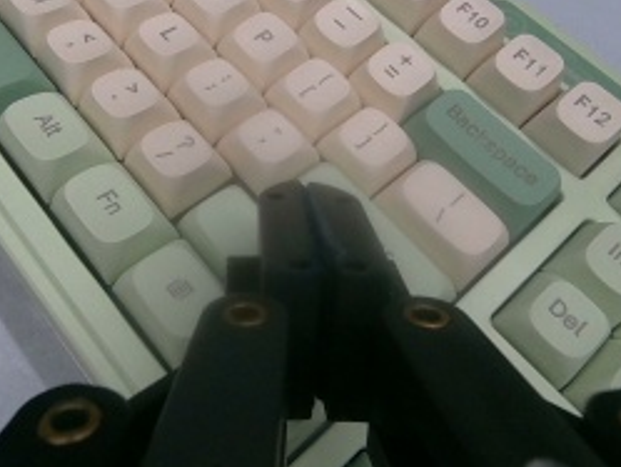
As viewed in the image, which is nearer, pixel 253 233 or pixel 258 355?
pixel 258 355

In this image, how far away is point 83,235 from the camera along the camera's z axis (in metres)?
0.10

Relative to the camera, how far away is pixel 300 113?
0.13 metres

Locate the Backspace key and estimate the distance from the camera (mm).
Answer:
[490, 151], 127 mm

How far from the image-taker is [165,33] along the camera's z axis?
12.8 cm

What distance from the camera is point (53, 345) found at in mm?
118

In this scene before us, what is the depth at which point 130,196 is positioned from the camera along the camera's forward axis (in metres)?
0.11

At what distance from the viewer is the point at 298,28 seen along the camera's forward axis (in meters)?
0.14

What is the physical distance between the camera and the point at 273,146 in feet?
0.39

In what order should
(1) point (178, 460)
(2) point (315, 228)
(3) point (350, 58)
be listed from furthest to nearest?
(3) point (350, 58) > (2) point (315, 228) > (1) point (178, 460)

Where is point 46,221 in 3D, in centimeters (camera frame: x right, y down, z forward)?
(-5.5, -0.3, 10.8)

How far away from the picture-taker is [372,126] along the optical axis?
0.13 m

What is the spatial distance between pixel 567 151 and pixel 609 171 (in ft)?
0.04

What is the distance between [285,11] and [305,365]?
3.79 inches

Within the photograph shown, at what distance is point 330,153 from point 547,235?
0.05m

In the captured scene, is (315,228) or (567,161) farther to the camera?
(567,161)

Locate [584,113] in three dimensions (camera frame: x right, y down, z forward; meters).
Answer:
(0.065, -0.029, 0.134)
